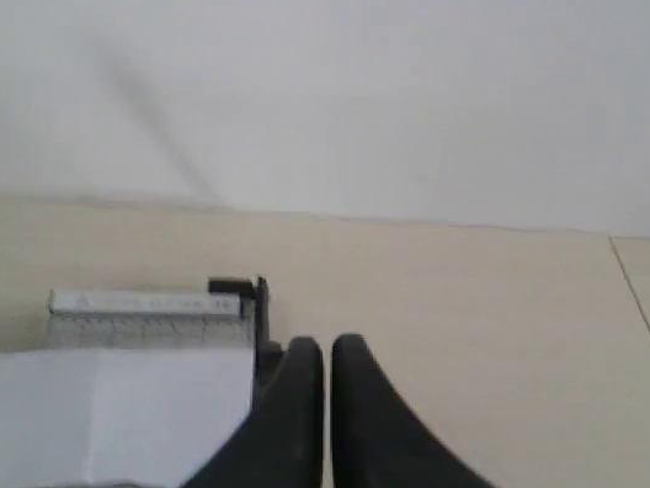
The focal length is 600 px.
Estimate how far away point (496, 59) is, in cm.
52.3
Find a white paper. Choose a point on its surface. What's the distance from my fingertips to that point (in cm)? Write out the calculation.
Where the fingertips would meet: pixel (325, 378), depth ≈ 12.0 cm
White paper: pixel (54, 418), depth ≈ 47.0 cm
Ahead = object depth − fingertip depth = 47.0 − 12.0 = 35.0 cm
Right of the fingertips ≈ -20.9 cm
Down from the fingertips ≈ 12.3 cm
Total distance = √(ahead² + right² + down²) = √(35.0² + (-20.9)² + 12.3²) = 42.6 cm
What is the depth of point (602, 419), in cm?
55.3
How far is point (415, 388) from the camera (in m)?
0.556
